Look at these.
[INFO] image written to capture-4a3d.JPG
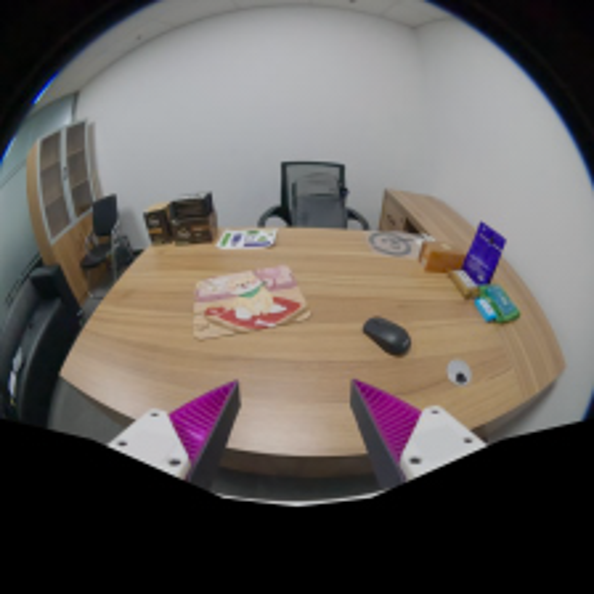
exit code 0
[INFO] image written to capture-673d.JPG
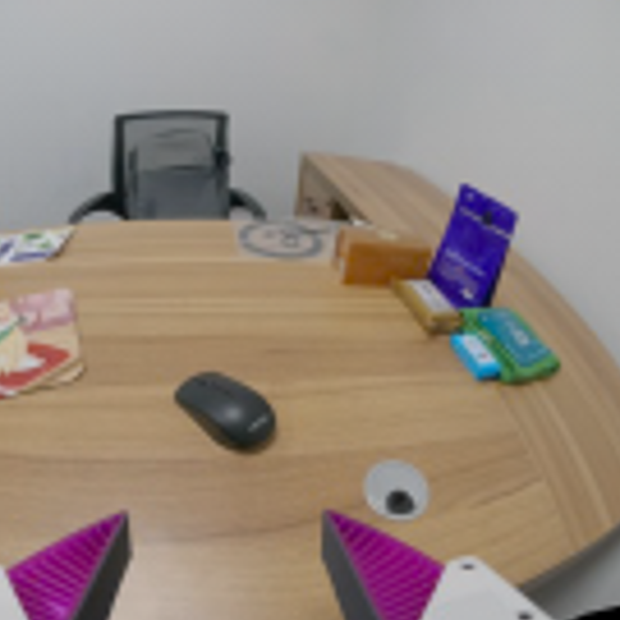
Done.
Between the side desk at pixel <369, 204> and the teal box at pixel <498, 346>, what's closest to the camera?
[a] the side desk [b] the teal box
b
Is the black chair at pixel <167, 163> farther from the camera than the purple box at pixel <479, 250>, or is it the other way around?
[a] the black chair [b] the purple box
a
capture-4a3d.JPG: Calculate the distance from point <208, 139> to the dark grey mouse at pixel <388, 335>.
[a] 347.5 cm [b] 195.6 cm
b
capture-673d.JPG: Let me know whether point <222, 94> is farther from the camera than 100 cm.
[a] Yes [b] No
a
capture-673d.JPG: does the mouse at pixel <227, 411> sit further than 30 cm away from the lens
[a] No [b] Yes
b
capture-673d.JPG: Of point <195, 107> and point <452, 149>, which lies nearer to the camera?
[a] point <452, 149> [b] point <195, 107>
a
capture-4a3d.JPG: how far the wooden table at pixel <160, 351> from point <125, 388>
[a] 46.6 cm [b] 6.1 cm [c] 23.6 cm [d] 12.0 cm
d
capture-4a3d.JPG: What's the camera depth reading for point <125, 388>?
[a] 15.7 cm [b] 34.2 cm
b
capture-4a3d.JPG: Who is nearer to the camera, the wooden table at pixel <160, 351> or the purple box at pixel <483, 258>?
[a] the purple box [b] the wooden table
b
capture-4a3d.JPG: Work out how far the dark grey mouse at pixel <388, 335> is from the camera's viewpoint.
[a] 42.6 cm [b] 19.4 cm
a
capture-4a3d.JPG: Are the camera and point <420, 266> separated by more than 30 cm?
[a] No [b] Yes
b
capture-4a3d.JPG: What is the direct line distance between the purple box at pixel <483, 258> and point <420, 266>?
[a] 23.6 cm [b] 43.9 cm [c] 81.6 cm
a
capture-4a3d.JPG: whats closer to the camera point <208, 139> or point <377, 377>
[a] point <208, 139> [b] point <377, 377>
b
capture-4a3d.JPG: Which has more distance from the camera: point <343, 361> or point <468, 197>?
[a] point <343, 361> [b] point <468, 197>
b
